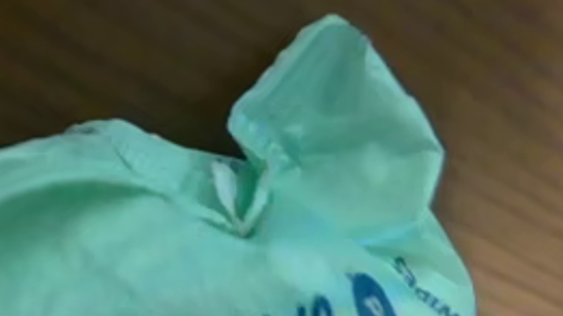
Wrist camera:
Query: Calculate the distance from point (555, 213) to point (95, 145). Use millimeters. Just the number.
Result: 80
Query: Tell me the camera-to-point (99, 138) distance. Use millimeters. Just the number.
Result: 74
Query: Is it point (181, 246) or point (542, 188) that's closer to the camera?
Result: point (181, 246)
